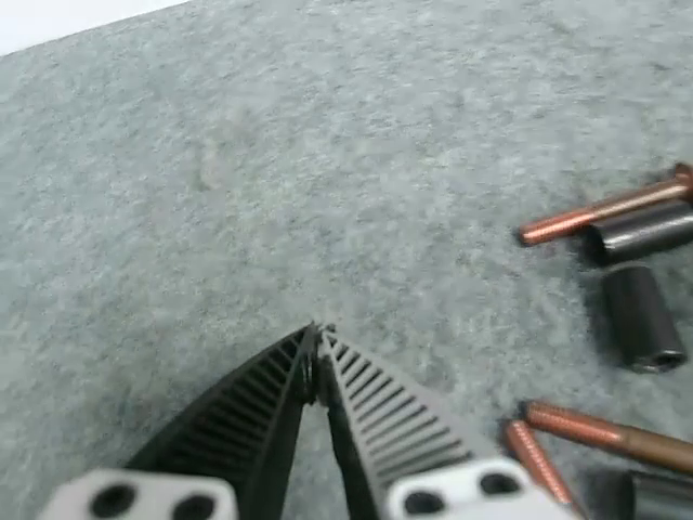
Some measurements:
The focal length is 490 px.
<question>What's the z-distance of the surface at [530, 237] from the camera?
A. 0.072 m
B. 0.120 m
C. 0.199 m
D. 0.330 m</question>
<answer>C. 0.199 m</answer>
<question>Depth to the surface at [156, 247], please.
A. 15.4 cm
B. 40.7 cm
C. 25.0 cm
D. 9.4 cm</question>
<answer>C. 25.0 cm</answer>
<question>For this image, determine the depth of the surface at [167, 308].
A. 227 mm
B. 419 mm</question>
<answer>A. 227 mm</answer>
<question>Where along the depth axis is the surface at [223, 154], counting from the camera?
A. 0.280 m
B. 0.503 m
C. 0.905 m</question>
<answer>A. 0.280 m</answer>
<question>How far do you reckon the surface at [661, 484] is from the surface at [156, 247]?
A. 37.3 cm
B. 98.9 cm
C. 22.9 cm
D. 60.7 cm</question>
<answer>C. 22.9 cm</answer>
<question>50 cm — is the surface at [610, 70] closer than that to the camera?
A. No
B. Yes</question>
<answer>B. Yes</answer>
